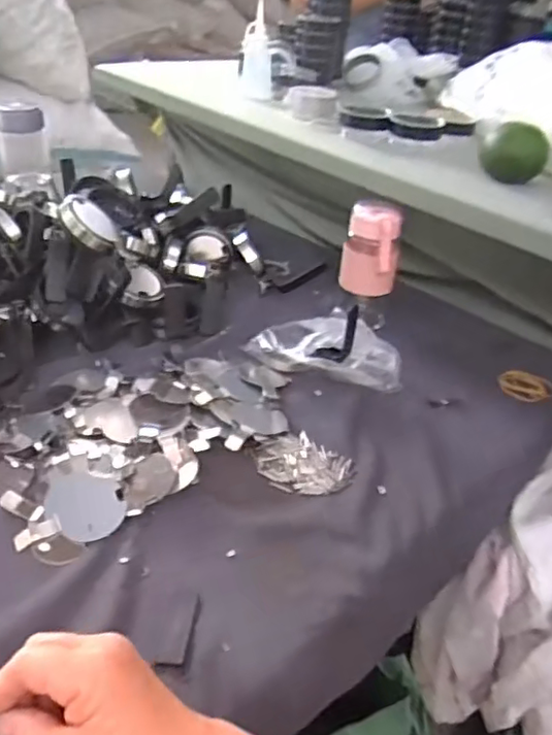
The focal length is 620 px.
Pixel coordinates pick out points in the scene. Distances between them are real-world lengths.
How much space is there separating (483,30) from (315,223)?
457 mm

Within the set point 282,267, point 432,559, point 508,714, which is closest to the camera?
point 432,559

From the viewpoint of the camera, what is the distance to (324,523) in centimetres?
50.0

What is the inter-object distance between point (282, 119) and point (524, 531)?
0.63 m

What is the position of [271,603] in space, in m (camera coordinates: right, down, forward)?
(-0.003, 0.168, 0.441)

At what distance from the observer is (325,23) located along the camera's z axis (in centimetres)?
101.2

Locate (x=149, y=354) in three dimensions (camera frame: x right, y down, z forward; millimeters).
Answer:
(-138, -14, 673)

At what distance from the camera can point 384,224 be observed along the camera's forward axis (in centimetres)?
68.8

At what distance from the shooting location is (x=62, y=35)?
237.1 cm

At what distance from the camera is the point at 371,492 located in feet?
1.77

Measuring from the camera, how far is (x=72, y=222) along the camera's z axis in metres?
0.63

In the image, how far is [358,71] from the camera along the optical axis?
3.698 ft

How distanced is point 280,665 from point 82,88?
253.7 cm

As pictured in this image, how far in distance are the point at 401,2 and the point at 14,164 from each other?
818mm

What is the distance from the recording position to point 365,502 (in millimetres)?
529

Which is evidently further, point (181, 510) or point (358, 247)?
point (358, 247)

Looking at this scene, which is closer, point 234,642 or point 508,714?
point 234,642

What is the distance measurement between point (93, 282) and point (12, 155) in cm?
34.5

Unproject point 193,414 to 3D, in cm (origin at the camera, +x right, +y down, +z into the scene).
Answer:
(-7.9, 4.5, 59.1)

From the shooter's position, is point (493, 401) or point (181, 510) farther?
point (493, 401)

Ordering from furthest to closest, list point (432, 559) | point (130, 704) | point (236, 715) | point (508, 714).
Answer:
point (508, 714) > point (432, 559) > point (236, 715) > point (130, 704)

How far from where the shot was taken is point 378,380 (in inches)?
25.94

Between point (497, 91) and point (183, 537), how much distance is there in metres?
0.70
